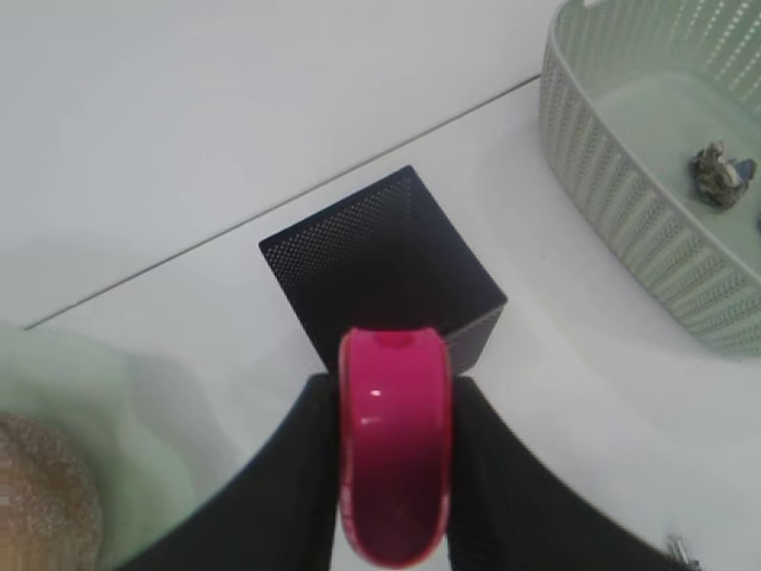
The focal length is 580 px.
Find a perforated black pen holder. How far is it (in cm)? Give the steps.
Location: (388, 263)
Edges: (308, 337), (468, 247)
Span in the image = √((468 − 308)² + (337 − 247)²) = 184 px
Physical span ≈ 6.9 cm
Distance from the camera = focal length × physical span / span in the image = 580 × 6.9 / 184 = 21.8 cm
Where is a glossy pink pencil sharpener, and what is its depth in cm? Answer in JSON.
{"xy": [395, 458], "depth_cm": 9.8}
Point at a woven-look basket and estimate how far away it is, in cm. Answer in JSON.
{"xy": [618, 179], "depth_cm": 27.5}
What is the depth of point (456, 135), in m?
0.37
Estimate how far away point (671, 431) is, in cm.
30.1
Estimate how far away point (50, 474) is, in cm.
26.0
